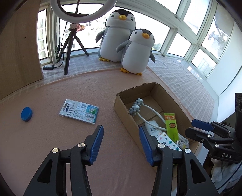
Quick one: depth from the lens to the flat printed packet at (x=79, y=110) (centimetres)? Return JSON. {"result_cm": 24.1}
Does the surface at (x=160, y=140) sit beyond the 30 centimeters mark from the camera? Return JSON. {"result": false}
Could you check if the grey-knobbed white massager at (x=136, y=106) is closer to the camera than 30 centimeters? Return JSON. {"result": true}
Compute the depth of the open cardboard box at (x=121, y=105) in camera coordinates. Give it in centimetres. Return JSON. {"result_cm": 22.6}
